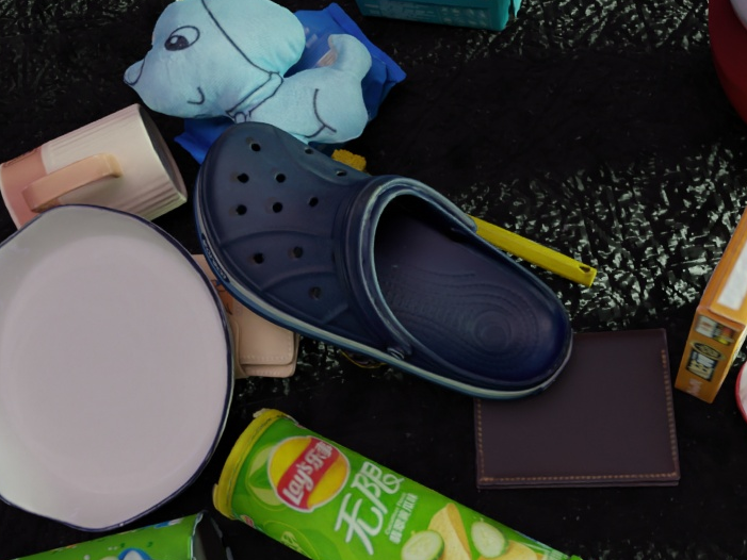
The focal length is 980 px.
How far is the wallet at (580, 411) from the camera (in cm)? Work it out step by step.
Edge pixels: (474, 412), (674, 412)
Physical size ≈ 12.3 cm
Size in pixels = 674 - 474 = 200 px
Distance = focal length * physical size / size in pixels = 980 * 12.3 / 200 = 60.3 cm
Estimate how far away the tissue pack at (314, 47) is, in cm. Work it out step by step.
Edge pixels: (195, 161), (346, 12)
Physical size ≈ 15.3 cm
Size in pixels = sqrt((346 - 195)^2 + (161 - 12)^2) = 212 px
Distance = focal length * physical size / size in pixels = 980 * 15.3 / 212 = 70.7 cm
